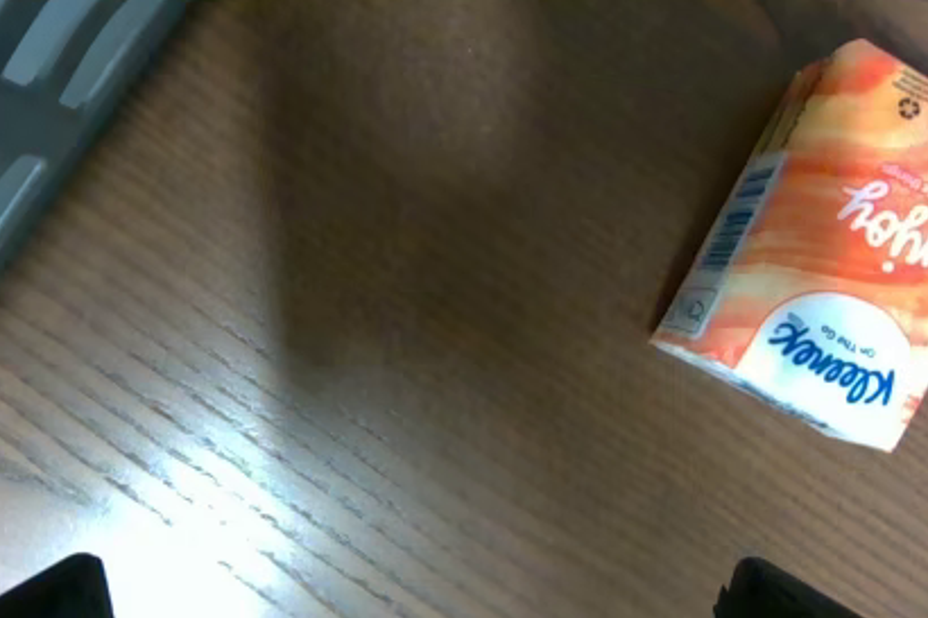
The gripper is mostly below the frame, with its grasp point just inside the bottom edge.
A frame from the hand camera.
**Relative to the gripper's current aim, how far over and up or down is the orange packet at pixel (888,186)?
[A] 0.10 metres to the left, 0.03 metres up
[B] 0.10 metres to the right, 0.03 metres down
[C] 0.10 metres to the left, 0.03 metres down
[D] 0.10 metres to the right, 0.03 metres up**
D

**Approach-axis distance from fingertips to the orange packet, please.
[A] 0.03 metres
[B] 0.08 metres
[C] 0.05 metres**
B

